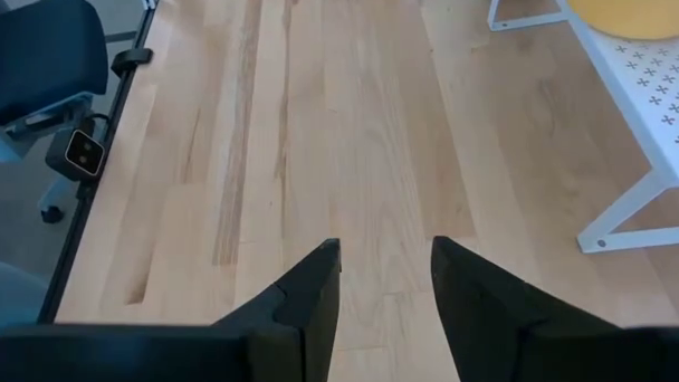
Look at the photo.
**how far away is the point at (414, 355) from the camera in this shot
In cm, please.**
Its depth is about 29.9 cm.

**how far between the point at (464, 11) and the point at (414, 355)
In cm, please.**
Estimated: 44.3 cm.

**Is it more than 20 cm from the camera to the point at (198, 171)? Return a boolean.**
true

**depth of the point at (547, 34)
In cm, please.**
44.8 cm, roughly.

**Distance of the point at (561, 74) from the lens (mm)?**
Looks like 414 mm.

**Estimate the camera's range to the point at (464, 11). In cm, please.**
Close to 49.1 cm.

